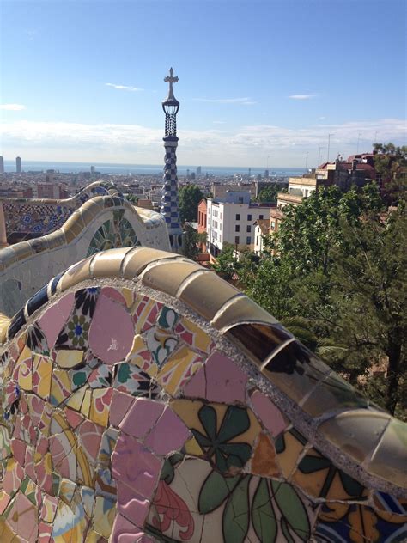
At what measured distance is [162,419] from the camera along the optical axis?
1963 mm

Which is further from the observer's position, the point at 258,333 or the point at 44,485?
the point at 44,485

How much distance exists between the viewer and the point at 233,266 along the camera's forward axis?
20641 mm

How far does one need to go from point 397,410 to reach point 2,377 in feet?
19.8

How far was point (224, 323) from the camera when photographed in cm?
183

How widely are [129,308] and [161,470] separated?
2.27ft

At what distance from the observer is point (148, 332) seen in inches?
78.7

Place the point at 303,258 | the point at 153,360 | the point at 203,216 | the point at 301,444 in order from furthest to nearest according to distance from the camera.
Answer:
the point at 203,216 → the point at 303,258 → the point at 153,360 → the point at 301,444

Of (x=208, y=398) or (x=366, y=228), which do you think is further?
(x=366, y=228)

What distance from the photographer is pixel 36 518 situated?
2.52 metres

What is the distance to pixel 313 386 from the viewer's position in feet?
5.53

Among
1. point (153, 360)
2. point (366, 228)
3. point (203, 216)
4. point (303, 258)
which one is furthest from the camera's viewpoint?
point (203, 216)

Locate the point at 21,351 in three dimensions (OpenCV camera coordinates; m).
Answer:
(-0.99, 0.44, 2.56)

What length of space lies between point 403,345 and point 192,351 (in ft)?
19.4

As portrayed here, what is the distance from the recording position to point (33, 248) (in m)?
5.23

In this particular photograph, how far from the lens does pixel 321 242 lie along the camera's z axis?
12523 mm

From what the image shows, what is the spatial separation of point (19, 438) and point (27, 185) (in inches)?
3012

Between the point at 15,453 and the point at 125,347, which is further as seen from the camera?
the point at 15,453

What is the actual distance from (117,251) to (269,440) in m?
1.08

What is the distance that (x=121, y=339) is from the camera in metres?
2.09

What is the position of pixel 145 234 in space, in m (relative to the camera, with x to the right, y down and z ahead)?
(-1.00, -0.63, 8.08)

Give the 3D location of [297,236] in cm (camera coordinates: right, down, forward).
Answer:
(284, -105, 1420)

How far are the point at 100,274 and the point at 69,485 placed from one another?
108cm
